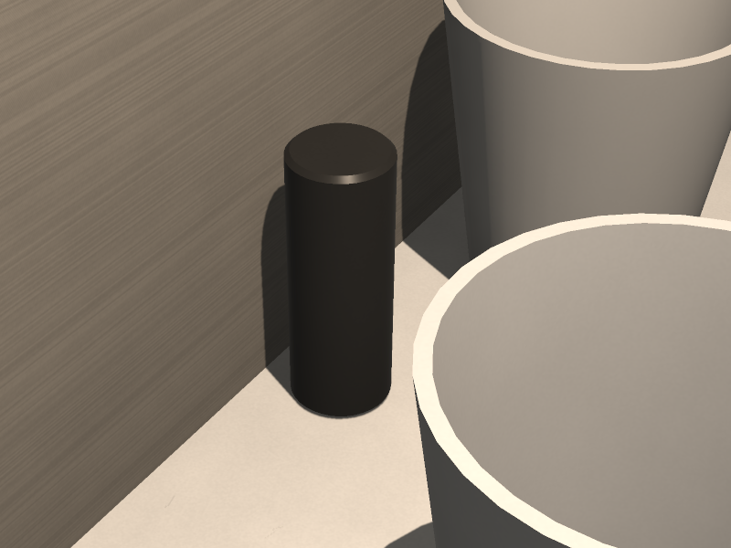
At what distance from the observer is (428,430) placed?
0.657ft

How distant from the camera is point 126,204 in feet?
0.928

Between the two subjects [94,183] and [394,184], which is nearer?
[94,183]

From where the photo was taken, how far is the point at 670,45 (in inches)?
14.56

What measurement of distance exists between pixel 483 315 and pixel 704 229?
0.138ft

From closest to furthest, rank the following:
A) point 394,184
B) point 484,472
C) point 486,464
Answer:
point 484,472, point 486,464, point 394,184

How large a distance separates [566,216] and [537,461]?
3.64 inches

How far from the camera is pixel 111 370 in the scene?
29.8cm

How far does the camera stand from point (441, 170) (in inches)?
16.17

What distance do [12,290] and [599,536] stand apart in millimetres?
123

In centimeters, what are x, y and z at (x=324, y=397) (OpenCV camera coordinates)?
(-1.0, 3.0, 33.8)

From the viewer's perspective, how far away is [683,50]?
0.367m

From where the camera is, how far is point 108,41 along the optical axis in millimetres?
261

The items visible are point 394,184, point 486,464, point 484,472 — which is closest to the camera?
point 484,472

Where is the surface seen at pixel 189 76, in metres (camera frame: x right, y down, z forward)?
(-0.036, -0.041, 0.287)

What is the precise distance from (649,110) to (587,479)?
0.092m

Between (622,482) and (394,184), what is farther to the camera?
(394,184)

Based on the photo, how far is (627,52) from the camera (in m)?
0.378

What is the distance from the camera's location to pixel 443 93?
15.53 inches

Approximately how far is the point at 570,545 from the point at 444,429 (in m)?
0.027

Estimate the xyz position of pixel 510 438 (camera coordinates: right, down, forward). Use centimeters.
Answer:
(2.6, 3.0, 25.2)

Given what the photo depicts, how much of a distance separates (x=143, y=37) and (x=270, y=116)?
55 millimetres
